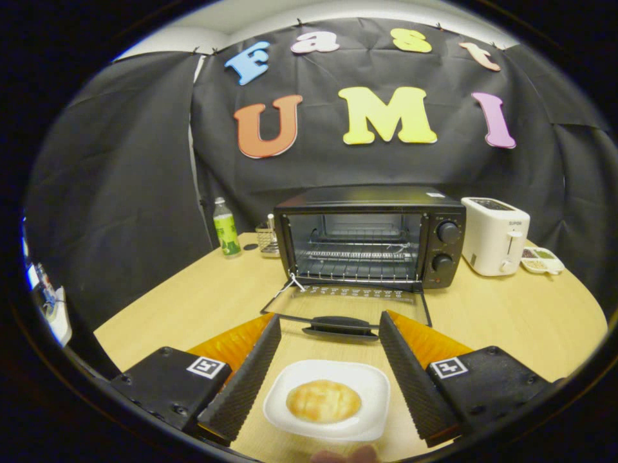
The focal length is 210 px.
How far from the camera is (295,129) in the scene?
27.11 inches

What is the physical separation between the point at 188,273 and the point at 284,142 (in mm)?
609

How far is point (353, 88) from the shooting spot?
59.4 cm

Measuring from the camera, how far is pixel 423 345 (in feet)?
0.266

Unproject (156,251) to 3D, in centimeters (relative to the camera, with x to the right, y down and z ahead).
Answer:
(-62.7, 8.9, 66.6)

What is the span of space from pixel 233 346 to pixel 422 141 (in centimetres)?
79.6

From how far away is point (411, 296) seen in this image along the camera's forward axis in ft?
1.089

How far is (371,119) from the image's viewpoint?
61.7 centimetres

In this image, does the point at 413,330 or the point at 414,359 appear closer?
the point at 414,359

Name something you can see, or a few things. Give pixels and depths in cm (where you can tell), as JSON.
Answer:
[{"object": "golden bread roll", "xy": [323, 400]}, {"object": "black toaster oven", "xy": [369, 235], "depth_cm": 53.2}, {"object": "small basket", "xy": [266, 239], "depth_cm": 58.4}, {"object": "wooden table", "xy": [514, 321]}, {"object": "white toaster", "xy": [495, 235], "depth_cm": 28.2}, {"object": "green-labelled bottle", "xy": [226, 229], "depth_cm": 54.7}]

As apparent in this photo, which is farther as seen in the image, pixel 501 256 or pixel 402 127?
pixel 402 127

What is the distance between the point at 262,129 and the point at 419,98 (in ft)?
2.069

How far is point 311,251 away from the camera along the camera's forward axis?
0.472 metres

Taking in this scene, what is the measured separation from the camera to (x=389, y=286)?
351 millimetres

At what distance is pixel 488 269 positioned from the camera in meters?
0.308

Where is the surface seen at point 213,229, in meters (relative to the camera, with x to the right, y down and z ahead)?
(-0.458, -0.010, 0.915)

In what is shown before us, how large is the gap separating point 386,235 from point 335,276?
0.726ft

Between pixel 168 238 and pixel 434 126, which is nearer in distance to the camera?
pixel 434 126
